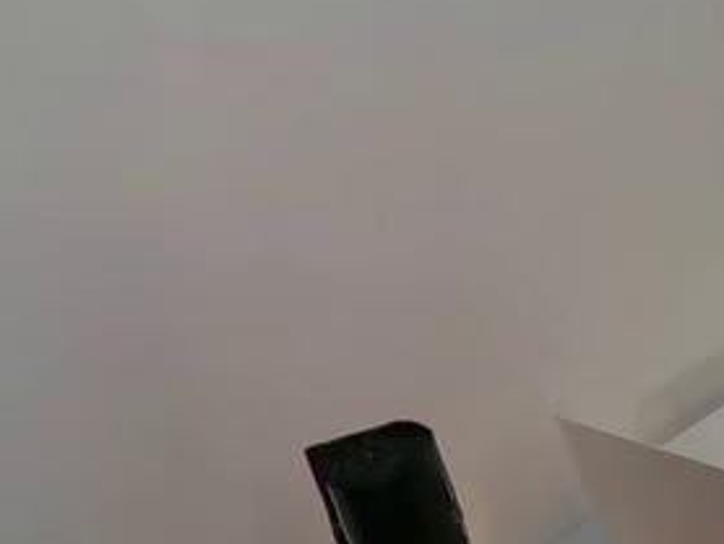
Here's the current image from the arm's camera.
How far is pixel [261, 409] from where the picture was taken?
49.8 centimetres
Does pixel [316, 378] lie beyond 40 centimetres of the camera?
yep
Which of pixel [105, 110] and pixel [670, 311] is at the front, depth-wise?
pixel [105, 110]
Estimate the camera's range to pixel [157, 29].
45.5 centimetres
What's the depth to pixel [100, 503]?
46.4 centimetres
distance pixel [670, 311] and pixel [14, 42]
39.8 centimetres
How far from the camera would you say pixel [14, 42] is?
42.8 centimetres
